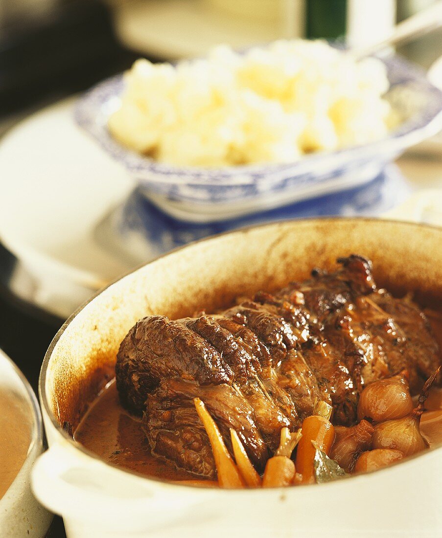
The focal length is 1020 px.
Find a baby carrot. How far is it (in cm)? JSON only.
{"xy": [219, 450], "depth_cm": 59.9}
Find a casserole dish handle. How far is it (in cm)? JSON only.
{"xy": [107, 491], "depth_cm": 53.2}
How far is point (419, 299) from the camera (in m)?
0.78
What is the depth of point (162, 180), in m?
0.88
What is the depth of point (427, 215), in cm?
87.5
